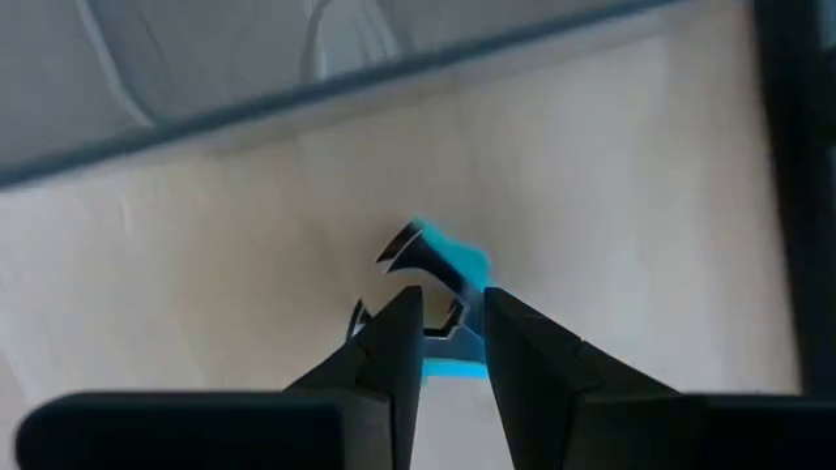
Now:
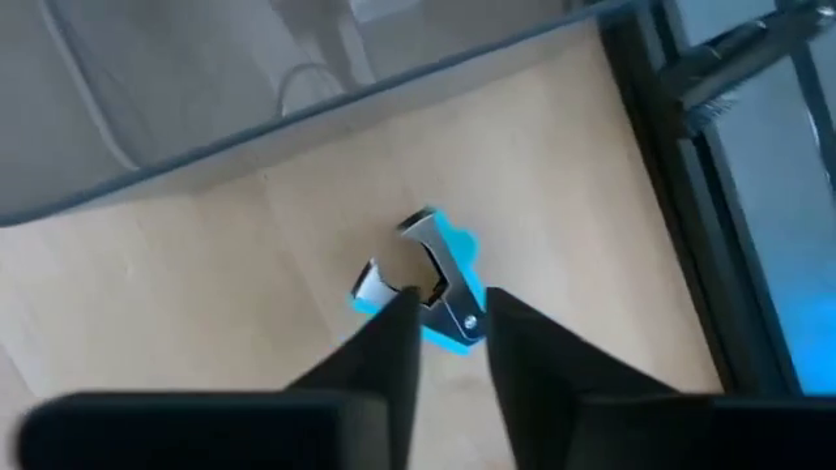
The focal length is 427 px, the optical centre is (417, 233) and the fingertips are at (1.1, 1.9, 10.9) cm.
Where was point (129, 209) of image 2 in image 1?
[146, 169]
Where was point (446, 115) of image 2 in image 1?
[528, 89]
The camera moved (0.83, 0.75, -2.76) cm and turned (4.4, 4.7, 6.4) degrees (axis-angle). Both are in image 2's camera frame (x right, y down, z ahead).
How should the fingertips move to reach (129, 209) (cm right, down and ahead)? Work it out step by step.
In image 1: (146, 169)
Lens distortion: small
Without the rotation = (146, 169) rotated by (-4.4, -4.7, -6.4) degrees = (92, 234)
Parallax in x = 92 − 129 = -37 px
Pixels from centre = 92 − 417 = -325 px
Depth = (focal length × move right − pixels from centre × move ahead) ÷ parallax = (427 × 0.83 − (-325) × (-2.76)) ÷ (-37) = (354.41 − 897) ÷ (-37) = -542.59 ÷ (-37) = 14.7 cm
Right of the camera = (x − centre x) × depth ÷ focal length = (129 − 417) × 14.7 ÷ 427 = -9.9 cm
Down from the camera = (y − centre y) × depth ÷ focal length = (209 − 233) × 14.7 ÷ 427 = -0.8 cm
Offset = (right, down, depth) − fingertips = (-9.9, -0.8, 14.7) − (1.1, 1.9, 10.9) = (-11.0, -2.7, 3.8) cm
Would the fingertips close on that exact spot? no
